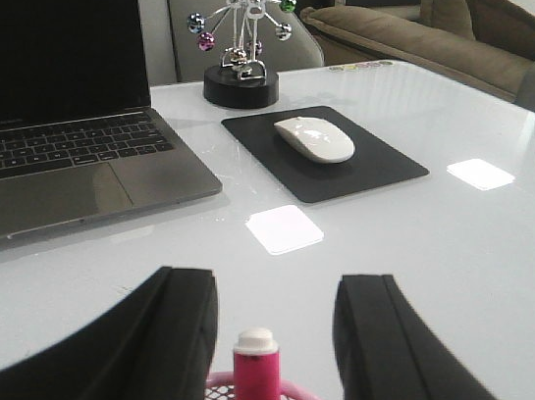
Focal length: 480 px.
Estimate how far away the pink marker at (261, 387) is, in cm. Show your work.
Physical size ≈ 1.5 cm
Endpoints: (235, 389), (279, 387)
Size in pixels = sqrt((279 - 235)^2 + (389 - 387)^2) = 44 px
Distance from the camera = focal length * physical size / size in pixels = 480 * 1.5 / 44 = 16.4 cm
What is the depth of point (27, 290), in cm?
33.3
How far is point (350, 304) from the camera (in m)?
0.100
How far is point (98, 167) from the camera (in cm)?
46.4
